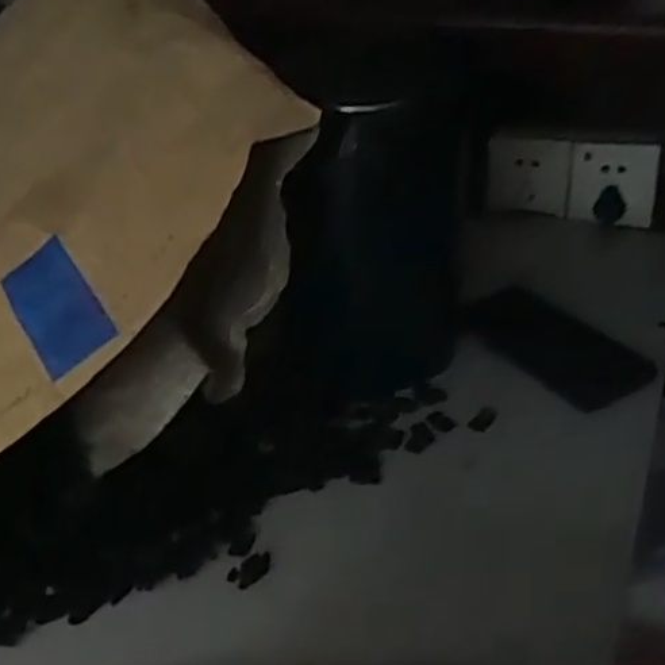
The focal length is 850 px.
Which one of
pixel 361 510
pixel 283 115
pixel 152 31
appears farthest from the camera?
pixel 152 31

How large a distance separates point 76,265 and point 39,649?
0.23m

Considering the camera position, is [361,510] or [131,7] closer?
[361,510]

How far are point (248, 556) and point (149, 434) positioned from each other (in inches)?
4.72

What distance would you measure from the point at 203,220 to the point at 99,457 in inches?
7.76

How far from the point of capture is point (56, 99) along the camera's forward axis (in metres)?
0.73

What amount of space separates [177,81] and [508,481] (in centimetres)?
35.8

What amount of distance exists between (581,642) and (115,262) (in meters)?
0.40

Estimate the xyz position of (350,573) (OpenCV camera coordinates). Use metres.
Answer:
(0.012, 0.160, 0.561)

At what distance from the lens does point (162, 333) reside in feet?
2.02

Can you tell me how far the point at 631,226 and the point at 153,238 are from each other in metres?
0.55

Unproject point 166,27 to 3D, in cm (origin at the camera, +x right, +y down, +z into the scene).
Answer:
(-12.0, -22.2, 62.9)

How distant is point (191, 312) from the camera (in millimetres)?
613

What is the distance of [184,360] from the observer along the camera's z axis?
610mm

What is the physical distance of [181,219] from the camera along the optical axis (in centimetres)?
53.8

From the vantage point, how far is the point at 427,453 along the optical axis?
61.7 cm

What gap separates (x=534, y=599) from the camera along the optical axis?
0.58 metres

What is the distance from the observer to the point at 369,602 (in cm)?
56.3

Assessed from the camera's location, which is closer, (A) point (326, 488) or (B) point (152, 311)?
(B) point (152, 311)

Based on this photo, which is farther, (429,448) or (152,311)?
(429,448)

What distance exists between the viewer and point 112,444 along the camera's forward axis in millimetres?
607

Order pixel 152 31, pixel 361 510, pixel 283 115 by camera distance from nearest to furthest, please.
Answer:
pixel 283 115
pixel 361 510
pixel 152 31

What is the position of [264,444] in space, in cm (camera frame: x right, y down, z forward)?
(-5.0, 8.2, 62.8)
